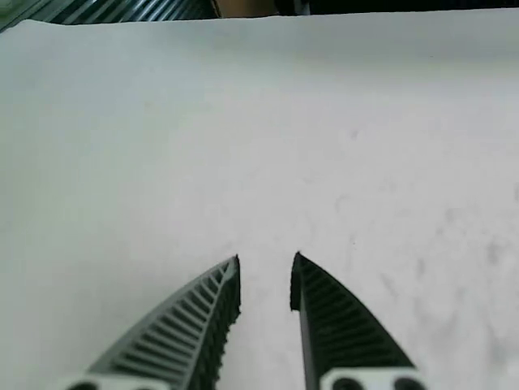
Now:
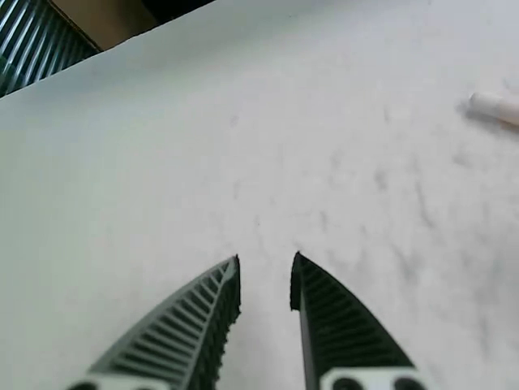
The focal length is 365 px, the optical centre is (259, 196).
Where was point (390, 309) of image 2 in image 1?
[465, 374]
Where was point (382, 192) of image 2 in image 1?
[493, 258]
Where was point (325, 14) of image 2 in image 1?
[482, 62]
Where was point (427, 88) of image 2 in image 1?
out of view
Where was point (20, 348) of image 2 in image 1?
[75, 249]
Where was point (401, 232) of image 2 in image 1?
[501, 306]
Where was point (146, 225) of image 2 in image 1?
[235, 188]
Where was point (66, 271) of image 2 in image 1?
[142, 197]
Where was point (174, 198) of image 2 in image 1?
[271, 174]
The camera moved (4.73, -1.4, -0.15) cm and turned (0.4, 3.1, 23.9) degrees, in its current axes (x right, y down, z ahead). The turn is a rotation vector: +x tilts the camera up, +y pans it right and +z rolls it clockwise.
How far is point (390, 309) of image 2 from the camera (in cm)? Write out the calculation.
Match in image 1: (465, 374)
Lens distortion: small
Corrected for the turn = (465, 374) rotated by (-0.4, -3.1, -23.9) degrees = (493, 279)
Disparity in x = 493 - 390 = 103 px
Pixels from centre = 493 - 259 = 234 px
Depth = (focal length * move right - pixels from centre * move ahead) / disparity = (365 * 4.73 - 234 * (-0.15)) / 103 = (1726.45 - (-35.1)) / 103 = 1761.55 / 103 = 17.1 cm
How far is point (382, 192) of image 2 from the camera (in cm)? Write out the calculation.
Match in image 1: (493, 258)
Lens distortion: small
Corrected for the turn = (493, 258) rotated by (-0.4, -3.1, -23.9) degrees = (472, 166)
Disparity in x = 472 - 382 = 90 px
Pixels from centre = 472 - 259 = 213 px
Depth = (focal length * move right - pixels from centre * move ahead) / disparity = (365 * 4.73 - 213 * (-0.15)) / 90 = (1726.45 - (-31.95)) / 90 = 1758.4 / 90 = 19.5 cm
